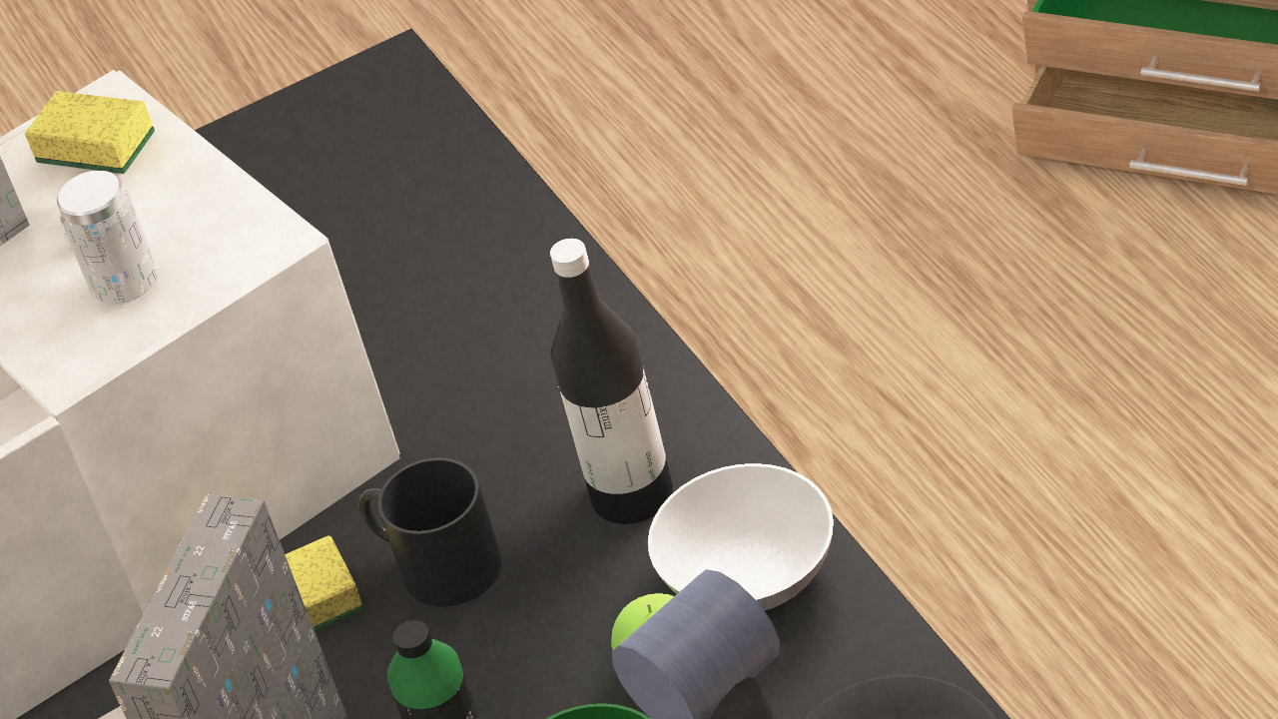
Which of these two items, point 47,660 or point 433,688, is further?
point 47,660

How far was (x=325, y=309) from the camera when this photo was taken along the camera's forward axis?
8.952ft

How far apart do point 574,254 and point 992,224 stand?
1.70 m

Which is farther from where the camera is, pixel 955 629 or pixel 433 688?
pixel 955 629

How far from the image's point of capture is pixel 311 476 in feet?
9.24

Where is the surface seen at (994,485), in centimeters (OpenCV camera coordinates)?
(44.6, 15.8, 384.9)

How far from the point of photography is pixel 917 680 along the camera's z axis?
2551mm

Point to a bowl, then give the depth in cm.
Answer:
[744, 531], 272.3 cm

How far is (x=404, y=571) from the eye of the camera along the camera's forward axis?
2724 mm

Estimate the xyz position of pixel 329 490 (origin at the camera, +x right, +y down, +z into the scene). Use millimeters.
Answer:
(-286, 122, 2841)

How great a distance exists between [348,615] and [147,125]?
49.5 cm

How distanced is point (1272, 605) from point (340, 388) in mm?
1350

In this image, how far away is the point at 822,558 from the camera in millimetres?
2621

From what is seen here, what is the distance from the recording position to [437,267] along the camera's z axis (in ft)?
10.06

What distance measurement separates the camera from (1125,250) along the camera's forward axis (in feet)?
13.49

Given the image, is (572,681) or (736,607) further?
(572,681)

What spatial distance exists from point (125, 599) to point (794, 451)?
139.1cm

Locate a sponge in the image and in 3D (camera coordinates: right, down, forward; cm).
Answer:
[90,132], at (-50.2, -20.8, 280.8)

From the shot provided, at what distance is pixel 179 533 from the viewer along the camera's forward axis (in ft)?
9.01
